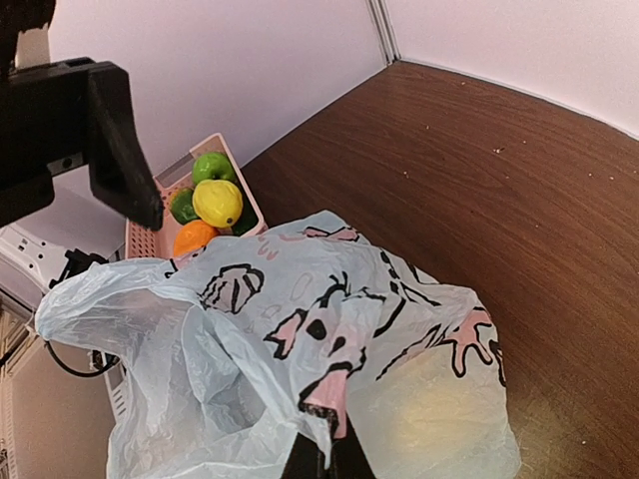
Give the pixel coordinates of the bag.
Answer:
[329, 329]

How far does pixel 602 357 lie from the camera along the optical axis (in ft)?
0.761

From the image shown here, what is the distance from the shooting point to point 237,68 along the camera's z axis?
572 millimetres

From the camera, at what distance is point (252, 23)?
0.539 m

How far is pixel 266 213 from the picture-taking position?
1.683 feet

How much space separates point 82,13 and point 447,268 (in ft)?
2.115

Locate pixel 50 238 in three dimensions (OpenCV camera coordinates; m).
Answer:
(-0.526, 0.001, 0.503)

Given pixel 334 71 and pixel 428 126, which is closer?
pixel 428 126

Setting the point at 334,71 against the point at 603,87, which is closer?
the point at 603,87

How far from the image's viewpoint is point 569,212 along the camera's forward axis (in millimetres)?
335

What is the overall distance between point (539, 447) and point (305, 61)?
739 millimetres

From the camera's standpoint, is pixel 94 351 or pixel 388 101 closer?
pixel 94 351

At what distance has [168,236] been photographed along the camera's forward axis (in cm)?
56.0

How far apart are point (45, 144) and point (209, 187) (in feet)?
1.035

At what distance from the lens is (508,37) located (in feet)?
1.523

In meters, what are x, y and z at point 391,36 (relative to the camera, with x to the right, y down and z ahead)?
(0.160, -0.478, 0.698)

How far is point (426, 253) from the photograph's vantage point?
37.5 cm

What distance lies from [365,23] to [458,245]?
1.977 ft
